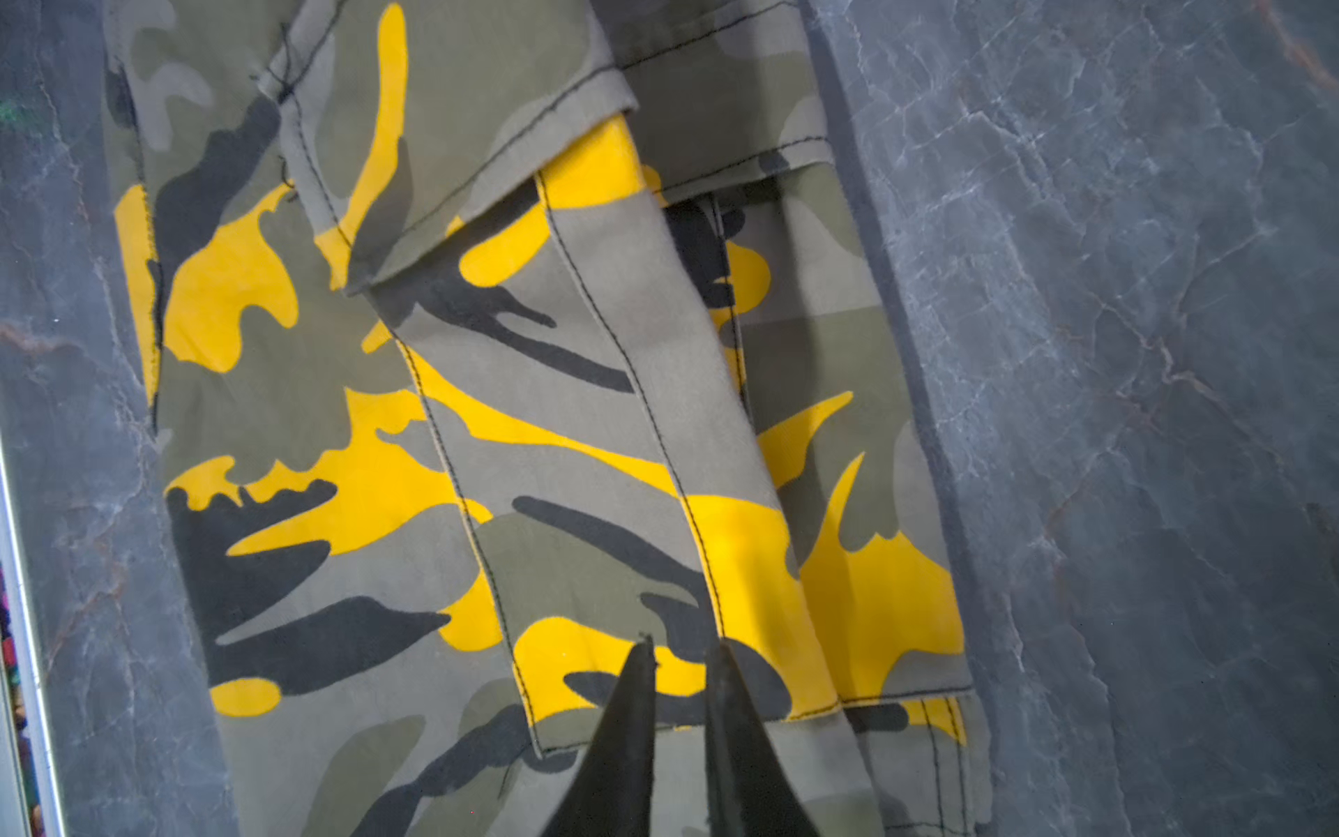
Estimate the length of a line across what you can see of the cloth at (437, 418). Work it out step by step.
True size ≈ 28.3 cm
Opposite edges: (153, 418), (911, 418)
Size in pixels = 911 − 153 = 758 px
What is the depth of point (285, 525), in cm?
16.7
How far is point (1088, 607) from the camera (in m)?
0.155
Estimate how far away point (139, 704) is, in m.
0.190
